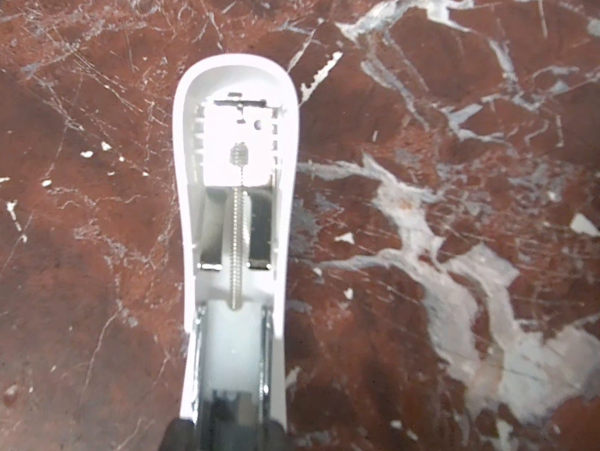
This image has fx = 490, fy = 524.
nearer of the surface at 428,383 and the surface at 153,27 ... the surface at 428,383
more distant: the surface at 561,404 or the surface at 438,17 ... the surface at 438,17
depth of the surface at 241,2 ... 0.156 meters
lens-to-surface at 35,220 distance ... 0.135 meters
